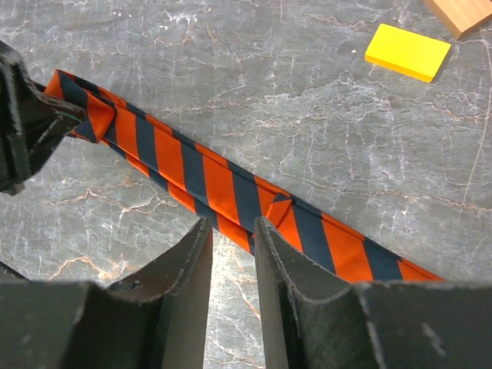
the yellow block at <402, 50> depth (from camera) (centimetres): 23.4
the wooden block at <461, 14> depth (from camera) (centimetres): 22.4
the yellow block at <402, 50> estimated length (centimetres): 4.9
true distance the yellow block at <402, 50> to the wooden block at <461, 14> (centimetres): 4.2
